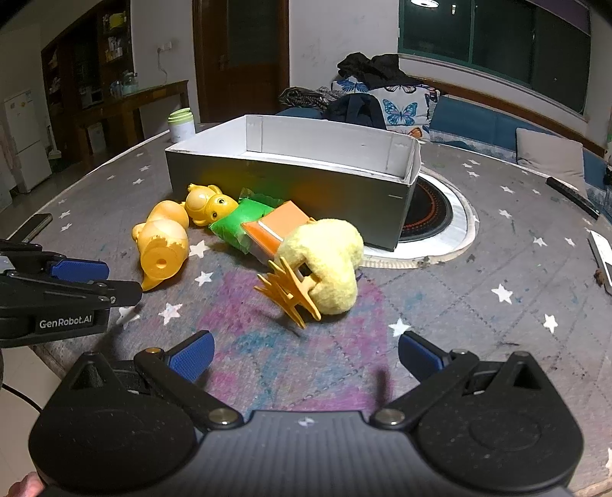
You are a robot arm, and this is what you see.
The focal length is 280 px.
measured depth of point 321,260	18.1 centimeters
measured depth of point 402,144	37.6 centimeters
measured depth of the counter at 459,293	22.1 centimeters
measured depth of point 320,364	17.6 centimeters
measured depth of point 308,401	15.6 centimeters
